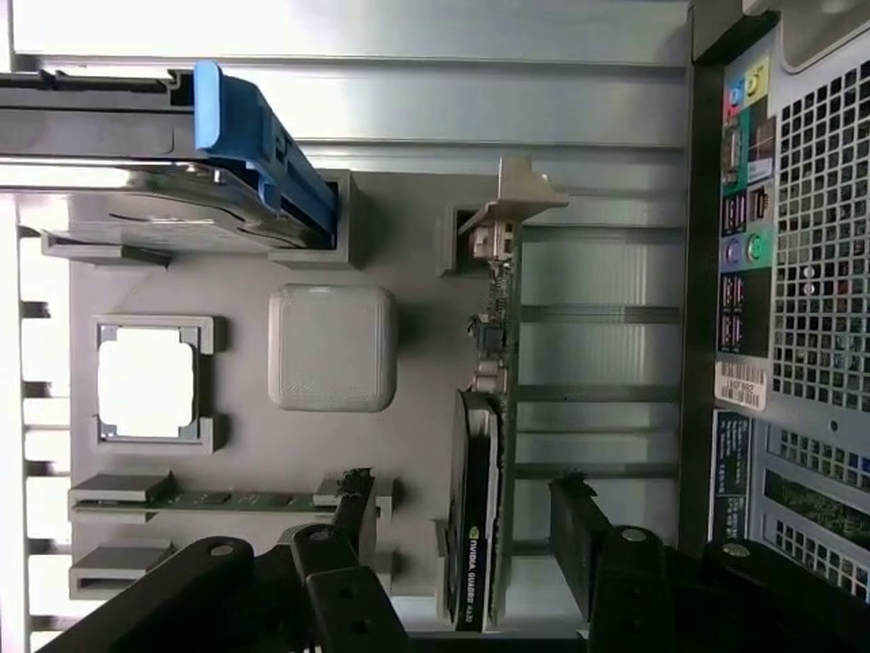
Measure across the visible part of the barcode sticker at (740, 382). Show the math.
Physical size: about 1.8 cm
Endpoints: (740, 363), (740, 404)
Size in pixels = 404 - 363 = 41 px
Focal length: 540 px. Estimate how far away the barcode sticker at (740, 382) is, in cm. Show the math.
Distance from the camera = focal length * physical size / size in pixels = 540 * 1.8 / 41 = 23.7 cm
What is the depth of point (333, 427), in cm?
26.2
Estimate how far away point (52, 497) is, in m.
0.269
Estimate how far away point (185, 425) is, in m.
0.245
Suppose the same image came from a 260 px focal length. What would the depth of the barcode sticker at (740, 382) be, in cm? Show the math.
Distance from the camera = focal length * physical size / size in pixels = 260 * 1.8 / 41 = 11.4 cm
